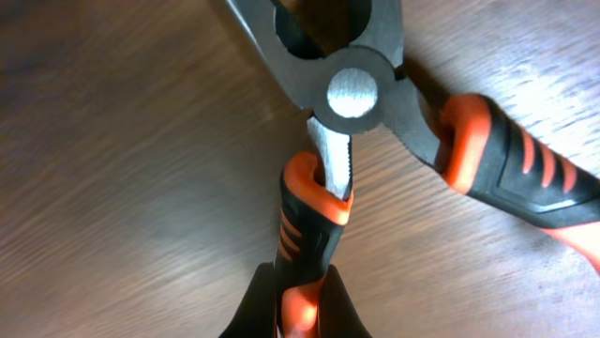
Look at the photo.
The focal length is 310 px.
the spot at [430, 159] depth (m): 0.06
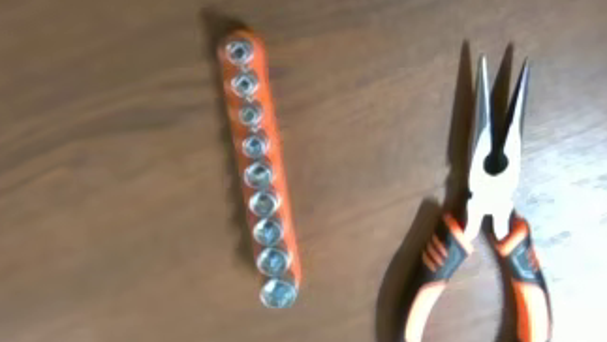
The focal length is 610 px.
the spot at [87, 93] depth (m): 0.26
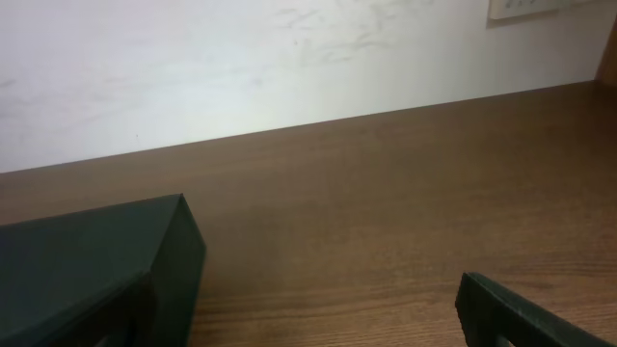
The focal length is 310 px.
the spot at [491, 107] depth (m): 0.57
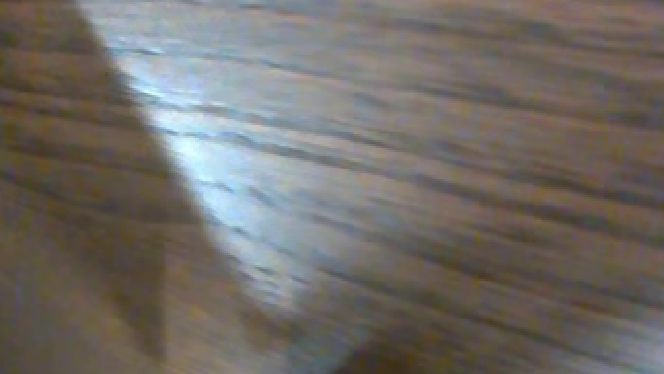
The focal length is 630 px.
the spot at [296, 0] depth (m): 0.07
